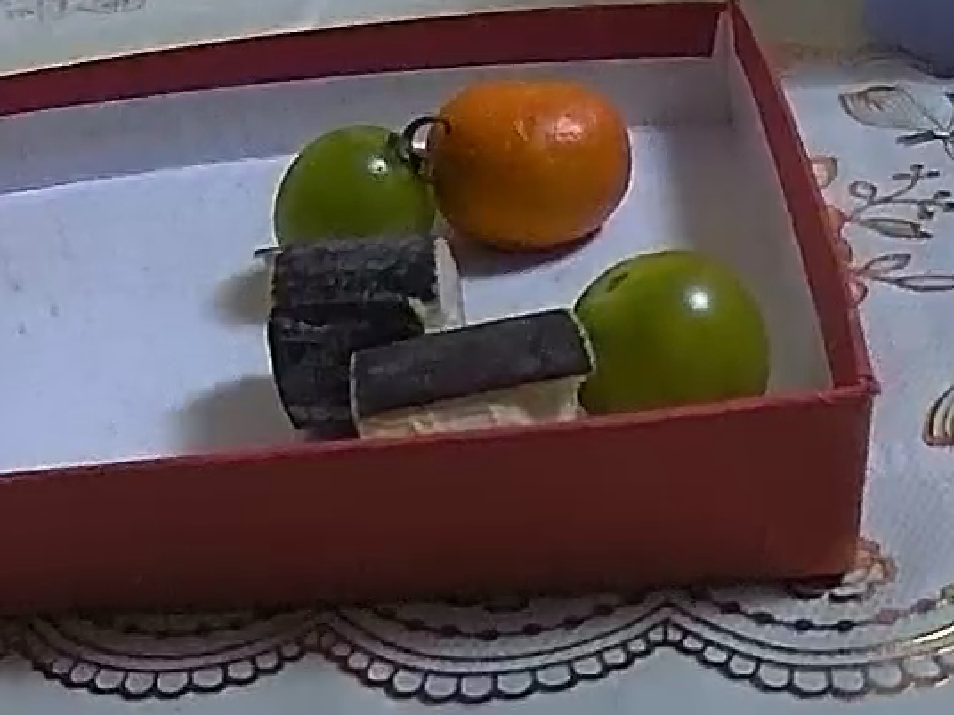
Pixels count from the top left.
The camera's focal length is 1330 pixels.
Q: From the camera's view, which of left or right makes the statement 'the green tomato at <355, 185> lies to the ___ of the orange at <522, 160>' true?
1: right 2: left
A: 2
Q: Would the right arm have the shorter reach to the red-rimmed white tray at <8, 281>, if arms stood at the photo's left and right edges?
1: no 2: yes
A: 1
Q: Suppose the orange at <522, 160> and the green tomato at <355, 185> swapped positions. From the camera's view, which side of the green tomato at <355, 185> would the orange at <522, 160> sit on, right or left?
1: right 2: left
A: 2
